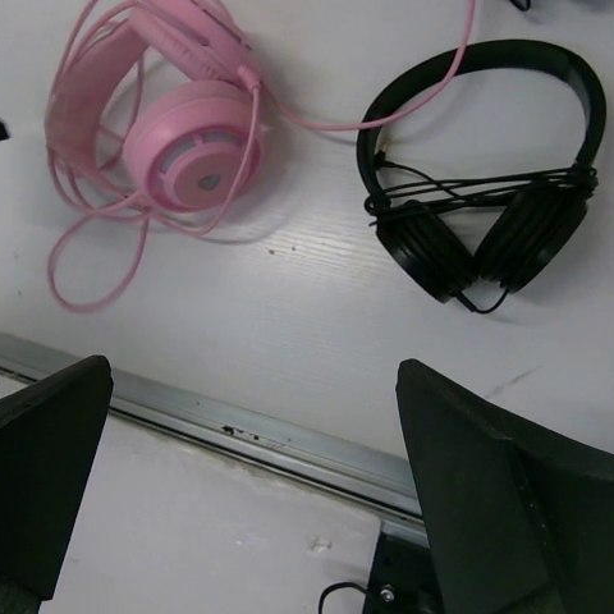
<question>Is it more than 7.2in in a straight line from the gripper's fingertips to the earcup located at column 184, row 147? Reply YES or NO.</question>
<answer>YES</answer>
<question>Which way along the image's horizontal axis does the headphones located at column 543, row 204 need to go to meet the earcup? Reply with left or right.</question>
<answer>left</answer>
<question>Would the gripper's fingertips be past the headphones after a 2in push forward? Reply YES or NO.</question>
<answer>NO</answer>
